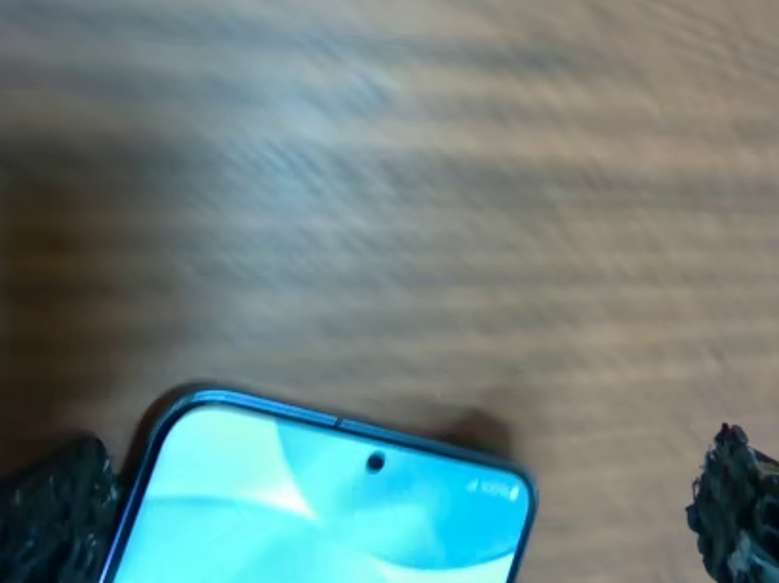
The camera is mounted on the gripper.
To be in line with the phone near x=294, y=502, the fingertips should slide 2.1 centimetres left.
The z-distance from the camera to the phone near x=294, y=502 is 10.9 centimetres.
